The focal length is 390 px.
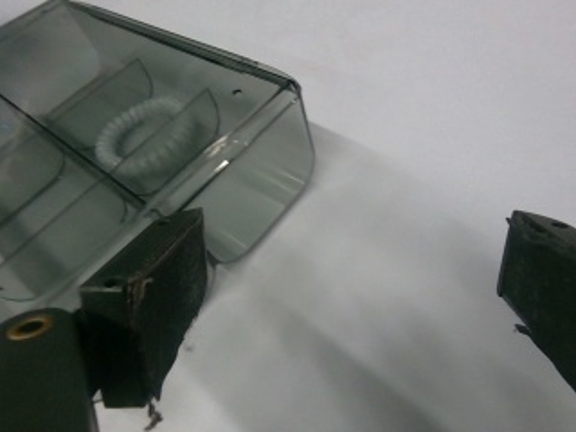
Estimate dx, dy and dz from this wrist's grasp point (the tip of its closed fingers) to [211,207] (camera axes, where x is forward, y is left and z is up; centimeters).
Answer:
(1.7, 4.1, 0.9)

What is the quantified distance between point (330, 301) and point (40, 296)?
117 mm

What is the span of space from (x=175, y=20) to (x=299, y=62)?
120 mm

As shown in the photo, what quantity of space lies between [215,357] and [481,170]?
0.12 m

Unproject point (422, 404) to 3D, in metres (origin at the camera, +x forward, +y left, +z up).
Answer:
(0.113, -0.040, -0.056)

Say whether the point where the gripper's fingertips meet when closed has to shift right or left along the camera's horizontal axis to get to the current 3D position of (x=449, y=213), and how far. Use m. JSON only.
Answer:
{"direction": "right", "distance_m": 0.046}

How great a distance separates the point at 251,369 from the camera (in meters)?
0.13

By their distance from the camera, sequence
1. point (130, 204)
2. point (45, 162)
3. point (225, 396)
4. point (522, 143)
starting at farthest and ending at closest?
point (45, 162) → point (130, 204) → point (522, 143) → point (225, 396)

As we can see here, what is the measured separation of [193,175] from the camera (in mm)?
122

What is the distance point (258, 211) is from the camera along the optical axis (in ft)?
0.49

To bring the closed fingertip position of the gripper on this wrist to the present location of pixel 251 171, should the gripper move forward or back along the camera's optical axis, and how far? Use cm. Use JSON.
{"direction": "forward", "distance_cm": 2.4}

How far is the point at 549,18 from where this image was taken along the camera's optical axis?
197 millimetres

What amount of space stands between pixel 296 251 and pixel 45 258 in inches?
4.31

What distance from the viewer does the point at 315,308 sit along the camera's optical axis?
138mm

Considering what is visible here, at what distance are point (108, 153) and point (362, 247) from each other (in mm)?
142

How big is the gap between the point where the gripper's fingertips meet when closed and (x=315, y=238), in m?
0.04

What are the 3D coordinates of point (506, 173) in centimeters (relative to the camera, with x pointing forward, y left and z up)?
(15.0, -8.8, 1.7)

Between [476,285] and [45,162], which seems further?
[45,162]

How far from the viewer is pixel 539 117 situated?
0.532ft

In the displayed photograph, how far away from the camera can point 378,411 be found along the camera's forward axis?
11.5cm

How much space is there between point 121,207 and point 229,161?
0.08 meters

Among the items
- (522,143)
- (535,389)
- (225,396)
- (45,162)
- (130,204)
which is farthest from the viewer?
(45,162)

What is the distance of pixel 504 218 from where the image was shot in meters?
0.14

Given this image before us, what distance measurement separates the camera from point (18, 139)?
0.780ft

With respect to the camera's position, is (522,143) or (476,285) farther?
(522,143)

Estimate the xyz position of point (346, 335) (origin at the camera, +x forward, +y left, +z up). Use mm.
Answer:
(130, -20, -40)
